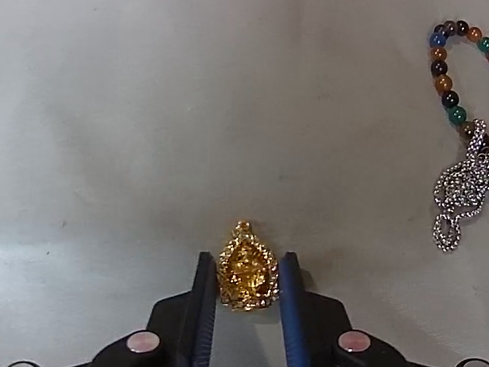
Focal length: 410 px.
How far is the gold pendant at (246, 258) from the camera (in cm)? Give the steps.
Actual size ≈ 2.9 cm
Endpoints: (245, 220), (249, 311)
Size in pixels = √((249 - 245)² + (311 - 220)²) = 91 px
Depth = focal length × actual size / size in pixels = 410 × 2.9 / 91 = 13.1 cm
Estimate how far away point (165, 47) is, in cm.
15.2
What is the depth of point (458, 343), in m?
0.12
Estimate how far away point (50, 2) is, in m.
0.15
